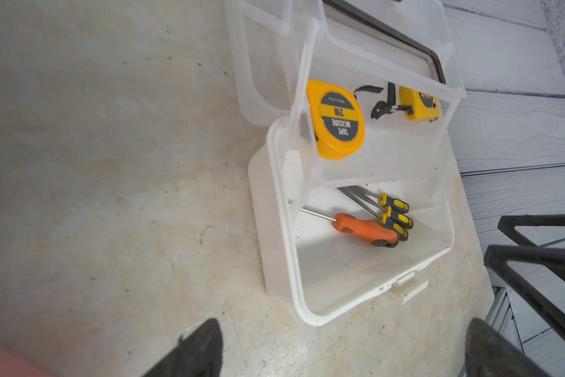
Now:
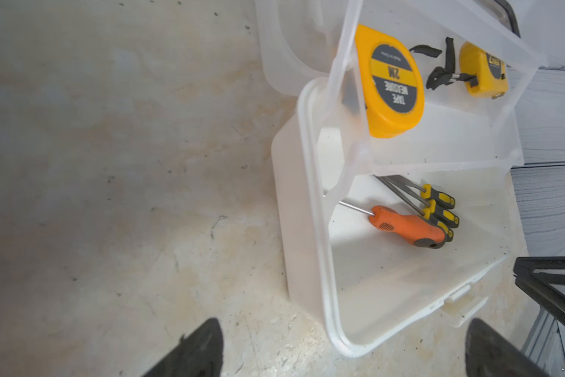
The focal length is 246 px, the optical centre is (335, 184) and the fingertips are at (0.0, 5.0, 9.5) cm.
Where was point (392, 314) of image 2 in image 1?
[349, 295]
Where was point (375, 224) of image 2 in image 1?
[337, 228]
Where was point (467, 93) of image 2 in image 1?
[406, 119]
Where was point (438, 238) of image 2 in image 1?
[391, 238]
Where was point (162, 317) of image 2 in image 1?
[162, 308]
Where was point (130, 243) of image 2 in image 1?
[135, 250]
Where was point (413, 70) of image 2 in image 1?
[354, 109]
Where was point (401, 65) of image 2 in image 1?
[345, 106]
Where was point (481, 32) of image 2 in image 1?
[404, 78]
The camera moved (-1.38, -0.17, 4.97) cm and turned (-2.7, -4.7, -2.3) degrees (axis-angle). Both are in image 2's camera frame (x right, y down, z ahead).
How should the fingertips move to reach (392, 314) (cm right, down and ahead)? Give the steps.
In image 1: (349, 295)
Lens distortion: small
Corrected for the turn = (349, 295) rotated by (2.7, 4.7, 2.3) degrees = (365, 283)
Disparity in y = 283 − 314 = -31 px
Pixels from centre = 283 − 184 = 99 px
Depth = (focal length × move down − pixels from centre × move ahead) / disparity = (246 × (-0.17) − 99 × 4.97) / (-31) = (-41.82 − 492.03) / (-31) = -533.85 / (-31) = 17.2 cm
Right of the camera ≈ 4.0 cm
Down from the camera ≈ 8.5 cm
From the fingertips = (right, down, depth) − fingertips = (4.0, 8.5, 17.2) − (0.0, 5.0, 9.5) = (4.0, 3.5, 7.7) cm
Between the fingers? no
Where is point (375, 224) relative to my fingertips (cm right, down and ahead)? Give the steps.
In image 1: (337, 228)
Lens distortion: small
Corrected for the turn = (337, 228) rotated by (2.7, 4.7, 2.3) degrees = (356, 217)
Disparity in x = 356 − 375 = -19 px
Pixels from centre = 356 − 335 = 21 px
Depth = (focal length × move right − pixels from centre × move ahead) / disparity = (246 × (-1.38) − 21 × 4.97) / (-19) = (-339.48 − 104.37) / (-19) = -443.85 / (-19) = 23.4 cm
Right of the camera ≈ 3.8 cm
Down from the camera ≈ 3.5 cm
From the fingertips = (right, down, depth) − fingertips = (3.8, 3.5, 23.4) − (0.0, 5.0, 9.5) = (3.8, -1.5, 13.9) cm
Between the fingers? no
